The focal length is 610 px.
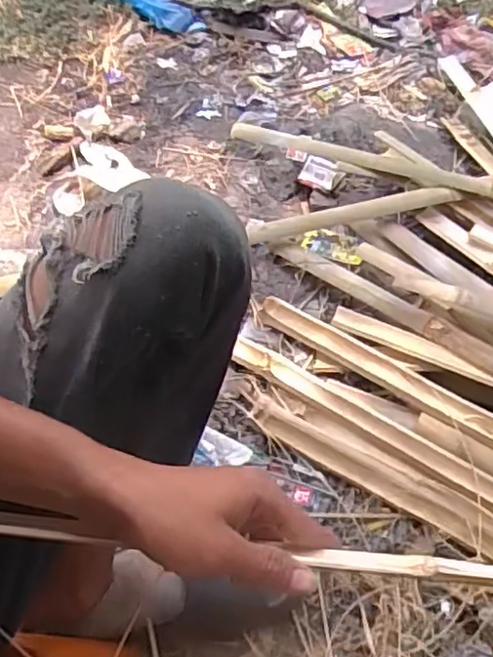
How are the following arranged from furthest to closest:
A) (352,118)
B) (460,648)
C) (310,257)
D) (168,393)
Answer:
(352,118)
(310,257)
(460,648)
(168,393)

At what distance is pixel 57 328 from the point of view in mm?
439

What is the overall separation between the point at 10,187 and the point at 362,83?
0.718 m

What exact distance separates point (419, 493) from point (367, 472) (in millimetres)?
69

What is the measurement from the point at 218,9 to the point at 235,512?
1.189 m

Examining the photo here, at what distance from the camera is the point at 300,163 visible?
1.083 m

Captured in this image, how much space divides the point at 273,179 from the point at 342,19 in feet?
1.697

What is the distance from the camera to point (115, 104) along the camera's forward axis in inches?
45.50

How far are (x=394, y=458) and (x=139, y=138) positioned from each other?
0.724 m

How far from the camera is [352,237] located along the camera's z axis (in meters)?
1.012

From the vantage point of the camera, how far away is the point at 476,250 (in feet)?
3.121

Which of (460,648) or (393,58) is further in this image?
(393,58)

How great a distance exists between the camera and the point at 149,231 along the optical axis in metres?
0.430

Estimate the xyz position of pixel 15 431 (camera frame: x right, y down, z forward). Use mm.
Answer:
(-143, 64, 401)

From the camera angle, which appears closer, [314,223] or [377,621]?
[377,621]

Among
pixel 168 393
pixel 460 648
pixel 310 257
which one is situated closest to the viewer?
pixel 168 393

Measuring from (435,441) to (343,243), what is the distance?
38.0cm

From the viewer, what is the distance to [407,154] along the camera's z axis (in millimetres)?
1031

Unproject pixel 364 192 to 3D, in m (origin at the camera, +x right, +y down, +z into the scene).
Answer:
(0.214, -0.246, 1.072)

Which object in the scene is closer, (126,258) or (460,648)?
(126,258)

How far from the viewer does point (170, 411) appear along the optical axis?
0.513 metres

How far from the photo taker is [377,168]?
3.320 feet

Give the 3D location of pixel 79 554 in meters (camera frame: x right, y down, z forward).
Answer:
(-0.162, 0.220, 0.630)
